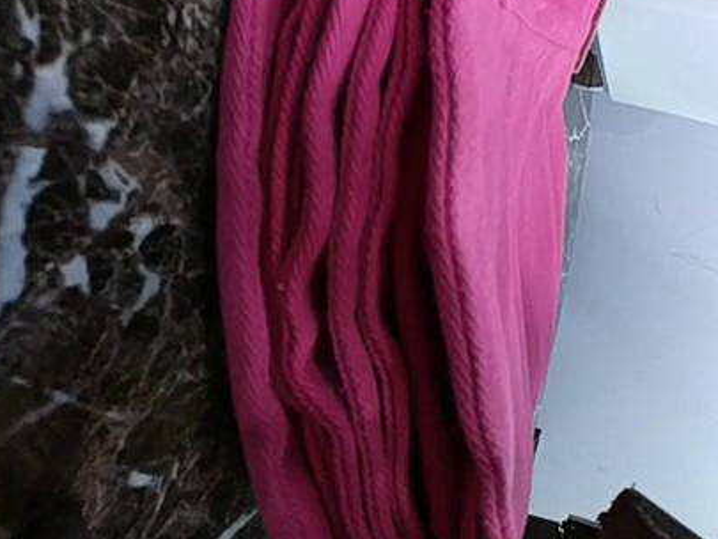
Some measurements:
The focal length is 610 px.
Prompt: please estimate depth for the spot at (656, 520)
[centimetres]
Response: about 8.2 centimetres

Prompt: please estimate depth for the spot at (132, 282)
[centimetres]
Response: about 10.4 centimetres

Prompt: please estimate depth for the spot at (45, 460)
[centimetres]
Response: about 9.2 centimetres

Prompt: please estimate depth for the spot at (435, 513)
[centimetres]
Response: about 11.9 centimetres

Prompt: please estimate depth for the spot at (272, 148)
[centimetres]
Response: about 11.0 centimetres

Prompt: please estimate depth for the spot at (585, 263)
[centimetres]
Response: about 76.0 centimetres

